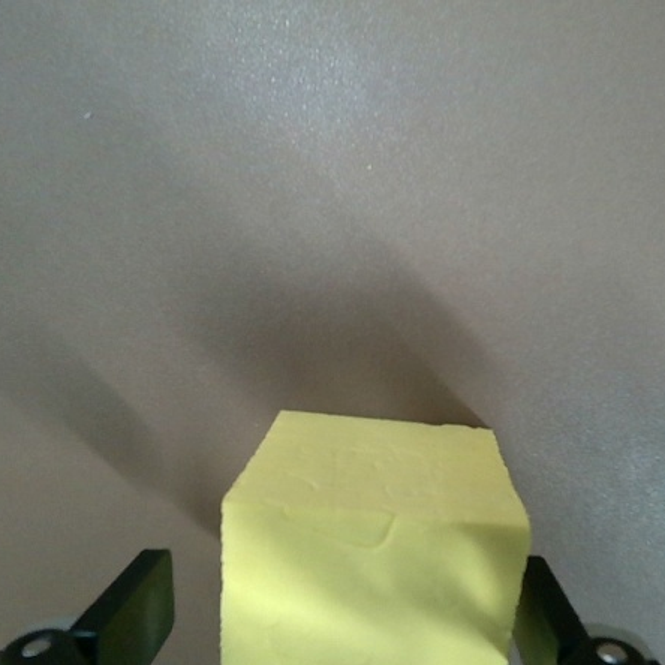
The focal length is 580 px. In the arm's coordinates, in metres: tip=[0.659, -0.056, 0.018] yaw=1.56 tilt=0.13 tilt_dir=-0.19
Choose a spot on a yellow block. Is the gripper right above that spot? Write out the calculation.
Yellow block: at (378, 532)
Spot straight below the gripper: (344, 585)
Offset right in the picture ≈ 0.011 m
Offset up in the picture ≈ 0.036 m
Picture right, in the arm's axes = (cos(yaw), sin(yaw)) = (cos(1.56), sin(1.56)) = (0.011, 1.000)
Picture up, in the arm's axes = (-sin(yaw), cos(yaw)) = (-1.000, 0.011)
Move = offset right × picture right + offset up × picture up = 0.011 × (0.011, 1.000) + 0.036 × (-1.000, 0.011) = (-0.036, 0.011) m
Goal = tip + move = (0.659, -0.056) + (-0.036, 0.011) = (0.623, -0.045) m
Distance to move = √((-0.036)² + 0.011²) = 0.038 m
Lined up (within 0.02 m)? 0.038 ≥ 0.02, so no
